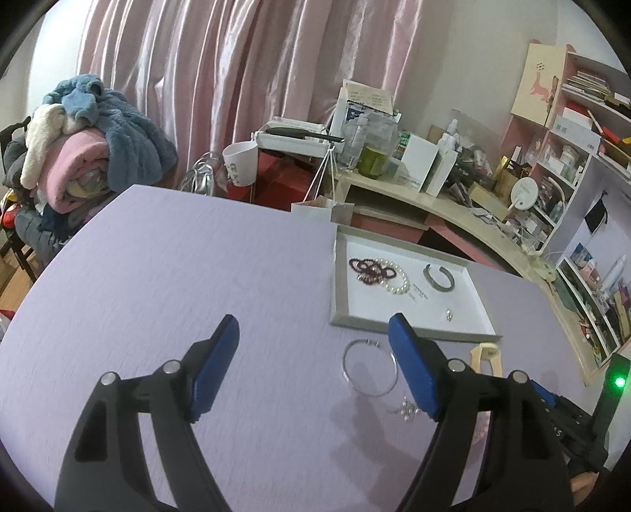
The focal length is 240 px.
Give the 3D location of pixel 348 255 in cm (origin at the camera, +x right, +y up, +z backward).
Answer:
(5.5, 0.4, -39.6)

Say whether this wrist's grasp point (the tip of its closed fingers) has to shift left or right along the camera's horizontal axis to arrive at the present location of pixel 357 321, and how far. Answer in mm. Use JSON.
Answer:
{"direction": "right", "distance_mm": 50}

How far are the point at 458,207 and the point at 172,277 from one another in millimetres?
979

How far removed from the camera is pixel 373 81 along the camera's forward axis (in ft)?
2.691

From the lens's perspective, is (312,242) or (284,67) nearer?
(312,242)

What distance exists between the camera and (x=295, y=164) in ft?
2.716

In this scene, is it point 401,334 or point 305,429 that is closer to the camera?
point 401,334

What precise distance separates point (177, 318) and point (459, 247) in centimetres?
86.0

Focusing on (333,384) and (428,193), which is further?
(428,193)

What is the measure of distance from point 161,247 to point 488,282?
647 mm

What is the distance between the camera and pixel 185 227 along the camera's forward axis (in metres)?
0.354

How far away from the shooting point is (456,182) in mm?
926

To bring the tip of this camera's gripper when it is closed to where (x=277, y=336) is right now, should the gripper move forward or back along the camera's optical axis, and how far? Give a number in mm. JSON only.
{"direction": "forward", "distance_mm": 126}

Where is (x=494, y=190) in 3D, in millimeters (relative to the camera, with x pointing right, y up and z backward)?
(949, 352, -983)

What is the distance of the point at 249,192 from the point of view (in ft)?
2.290

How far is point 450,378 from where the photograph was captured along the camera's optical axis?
6.6 cm

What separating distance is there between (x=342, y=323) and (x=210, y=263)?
0.631 feet

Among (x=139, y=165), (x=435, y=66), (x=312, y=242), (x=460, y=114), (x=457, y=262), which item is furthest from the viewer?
(x=460, y=114)

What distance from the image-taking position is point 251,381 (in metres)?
0.210

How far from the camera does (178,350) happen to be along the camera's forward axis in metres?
0.210

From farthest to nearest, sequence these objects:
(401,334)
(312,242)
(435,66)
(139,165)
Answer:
(435,66) > (139,165) > (312,242) > (401,334)

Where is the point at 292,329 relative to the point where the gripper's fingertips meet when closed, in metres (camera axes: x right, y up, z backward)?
(-0.025, -0.048, -0.137)

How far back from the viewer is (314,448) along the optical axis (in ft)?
0.561

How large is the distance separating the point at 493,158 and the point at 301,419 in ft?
4.596

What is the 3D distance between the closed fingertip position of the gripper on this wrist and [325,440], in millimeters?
144

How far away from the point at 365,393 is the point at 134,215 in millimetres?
454

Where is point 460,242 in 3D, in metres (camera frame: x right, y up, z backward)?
(0.520, 0.054, -0.751)
